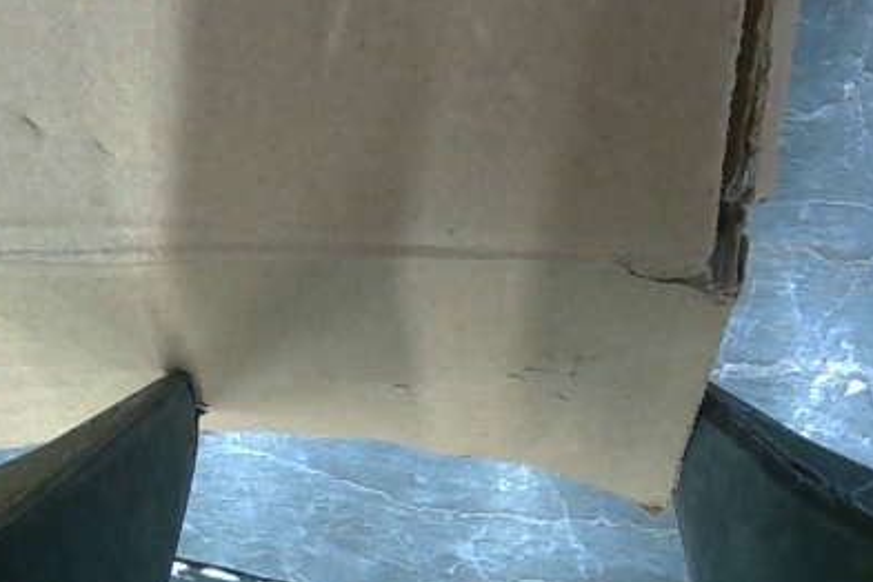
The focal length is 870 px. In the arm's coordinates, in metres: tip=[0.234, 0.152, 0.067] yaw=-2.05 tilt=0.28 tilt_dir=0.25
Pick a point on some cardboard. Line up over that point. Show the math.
Cardboard: pixel (309, 85)
Where the gripper would land: (424, 396)
Error right in the picture ≈ -0.013 m
Error up in the picture ≈ 0.059 m
Picture right, in the arm's axes = (cos(yaw), sin(yaw)) = (cos(-2.05), sin(-2.05)) = (-0.461, -0.887)
Picture up, in the arm's axes = (-sin(yaw), cos(yaw)) = (0.887, -0.461)
Move = error right × picture right + error up × picture up = -0.013 × (-0.461, -0.887) + 0.059 × (0.887, -0.461) = (0.058, -0.016) m
Goal = tip + move = (0.234, 0.152) + (0.058, -0.016) = (0.292, 0.136) m
Length of the move = √(0.058² + (-0.016)²) = 0.060 m
Lined up before moving (within 0.02 m)? 0.060 ≥ 0.02, so no
